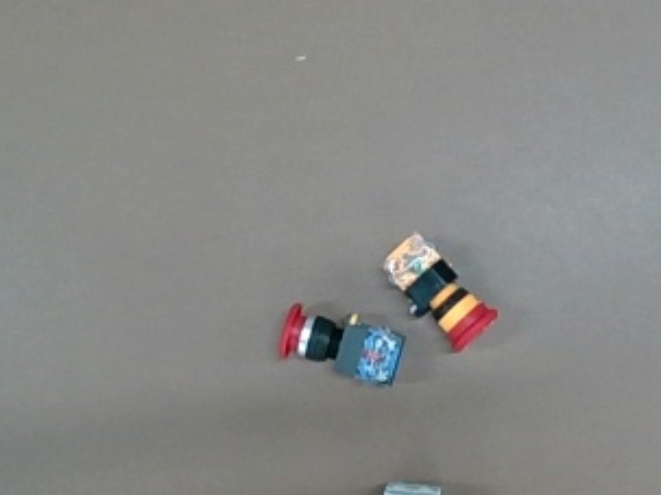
Question: How far away from the viewer does point (286, 199) sit?
(A) 28.1 cm
(B) 40.5 cm
(C) 58.3 cm
Answer: C

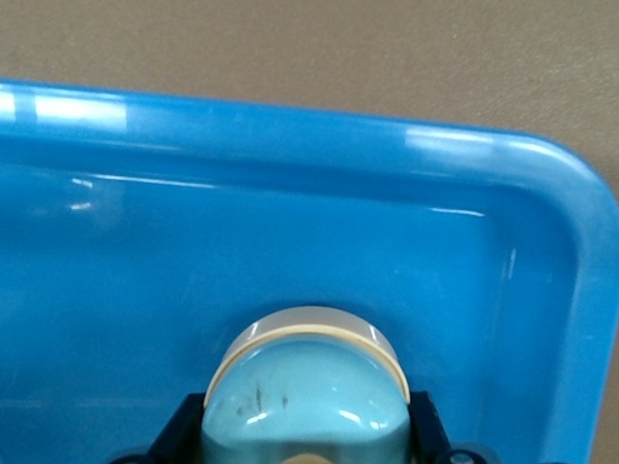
Question: How far away from the viewer does point (1, 226) sit?
(A) 16.3 cm
(B) 31.2 cm
Answer: A

